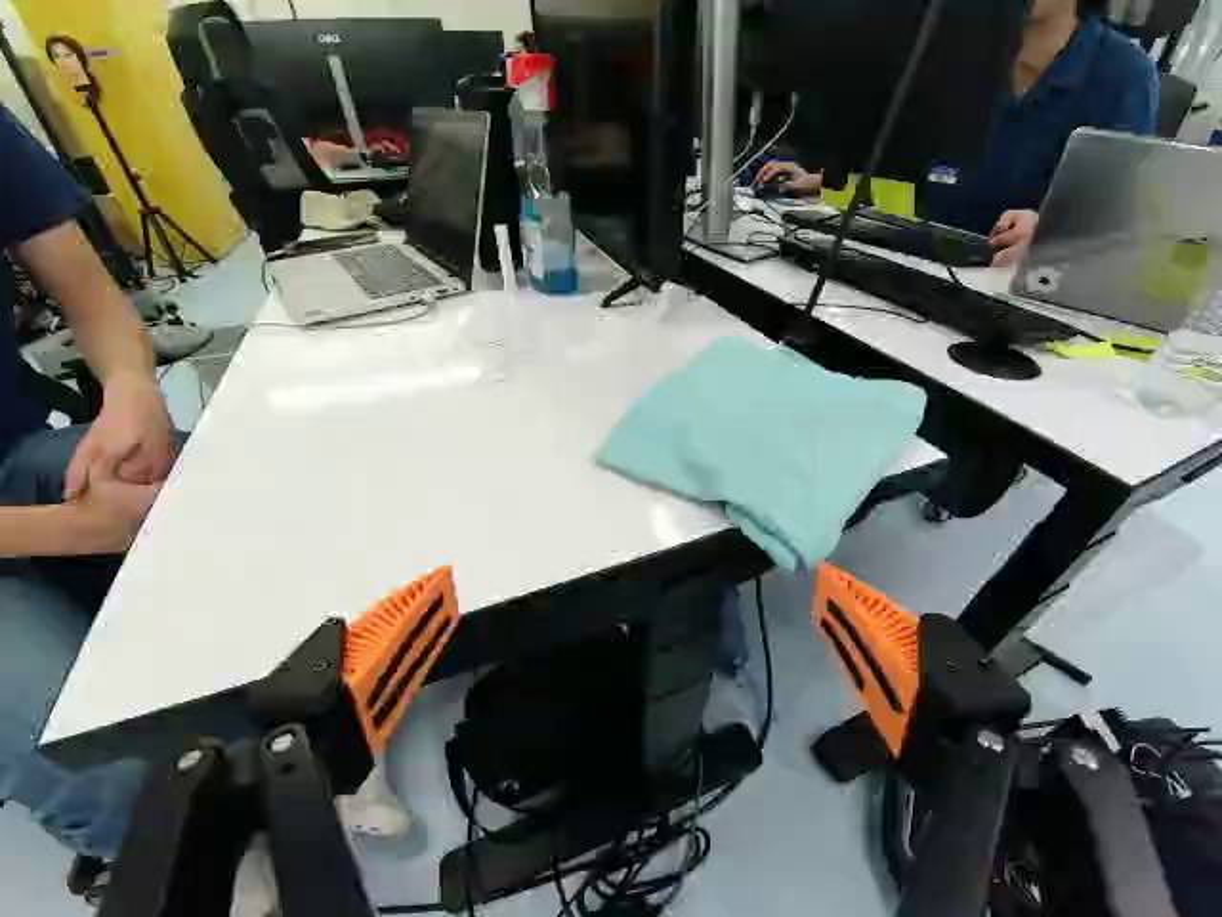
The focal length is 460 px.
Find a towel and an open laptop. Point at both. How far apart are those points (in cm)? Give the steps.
Towel: at (764, 440), depth ~ 38.3 cm
Open laptop: at (394, 266), depth ~ 73.0 cm
Gap across the image ~ 57.8 cm
Depth gap = 73.0 - 38.3 = 34.7 cm
Straight-line distance = sqrt(gap across the image**2 + depth gap**2) = sqrt(57.8**2 + 34.7**2) = 67.4 cm
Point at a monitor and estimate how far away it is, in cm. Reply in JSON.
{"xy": [611, 134], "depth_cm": 56.9}
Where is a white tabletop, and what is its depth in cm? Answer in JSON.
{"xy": [382, 476], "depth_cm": 36.0}
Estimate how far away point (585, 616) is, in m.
0.309
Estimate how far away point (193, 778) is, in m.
0.095
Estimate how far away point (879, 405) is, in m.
0.413
